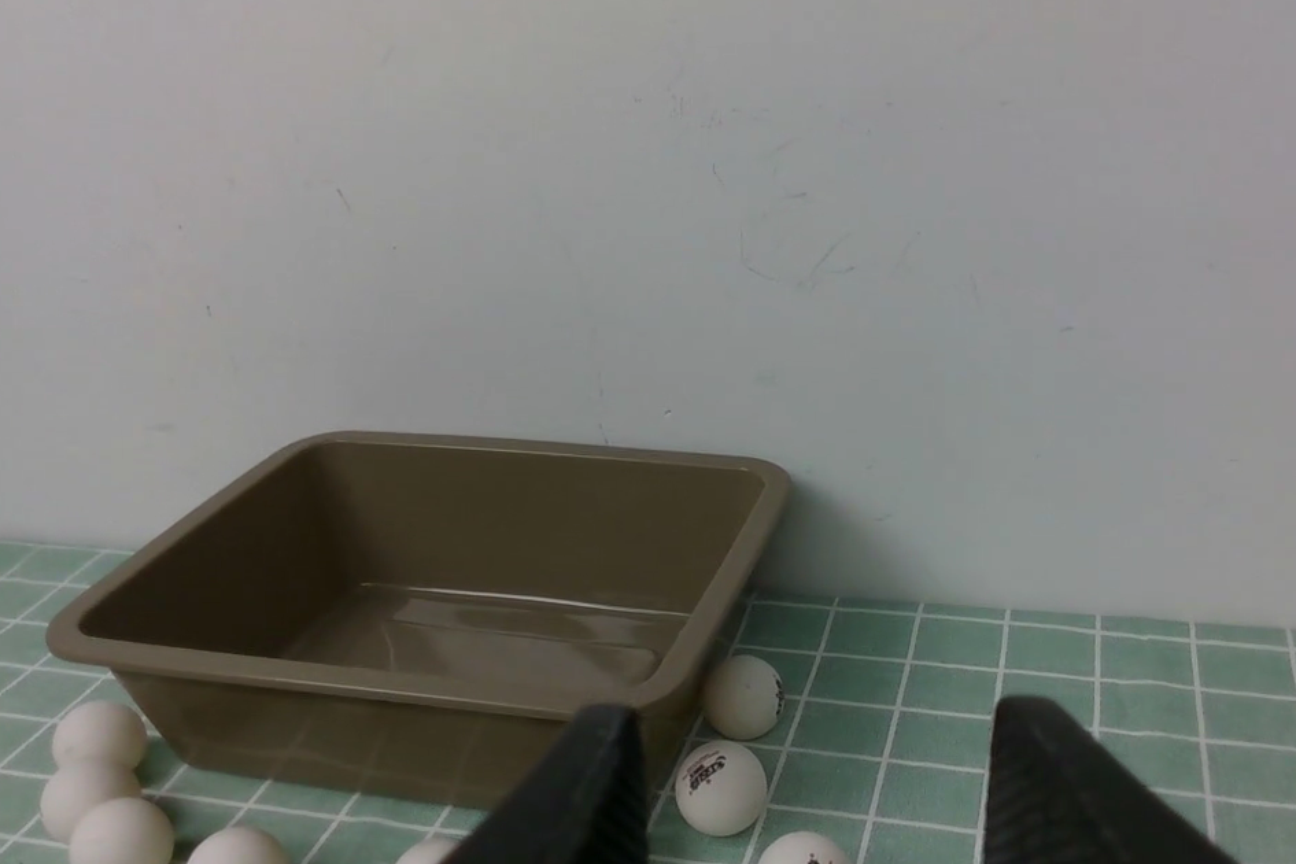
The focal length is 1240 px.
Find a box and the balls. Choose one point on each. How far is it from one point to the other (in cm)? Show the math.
Box: at (350, 679), depth ≈ 52.6 cm
Balls: at (720, 786), depth ≈ 53.3 cm
Offset in the image plane ≈ 16.3 cm
Depth offset = 53.3 − 52.6 = 0.7 cm
Distance = √(offset in the image plane² + depth offset²) = √(16.3² + 0.7²) = 16.3 cm
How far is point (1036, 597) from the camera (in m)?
0.699
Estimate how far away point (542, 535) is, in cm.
72.8
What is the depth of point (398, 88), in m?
0.646
